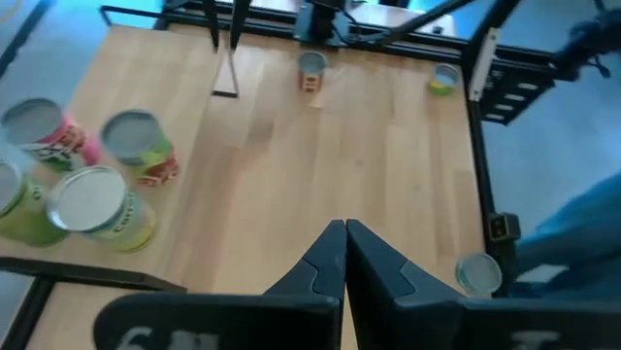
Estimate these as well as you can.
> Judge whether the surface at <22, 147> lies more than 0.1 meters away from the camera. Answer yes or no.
Yes
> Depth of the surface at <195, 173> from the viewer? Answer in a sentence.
Its depth is about 0.586 meters.
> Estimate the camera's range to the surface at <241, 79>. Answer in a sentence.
That's 0.691 meters.
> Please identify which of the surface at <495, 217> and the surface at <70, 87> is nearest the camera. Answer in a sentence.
The surface at <495, 217> is nearer the lens.
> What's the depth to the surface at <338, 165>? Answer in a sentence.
That's 0.622 meters.
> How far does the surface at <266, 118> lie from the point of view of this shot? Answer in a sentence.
The camera is 0.654 meters from the surface at <266, 118>.
